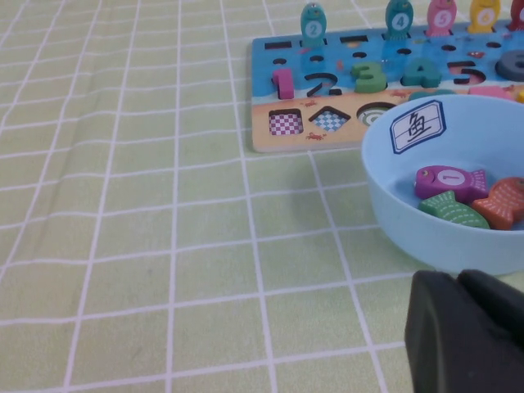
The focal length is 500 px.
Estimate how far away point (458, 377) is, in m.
0.068
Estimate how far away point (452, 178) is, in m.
0.295
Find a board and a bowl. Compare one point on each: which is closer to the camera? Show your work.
Board: at (324, 116), depth ≈ 37.6 cm
Bowl: at (468, 133), depth ≈ 31.2 cm
Depths: 31.2 < 37.6
Closer: bowl
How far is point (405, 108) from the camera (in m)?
0.302
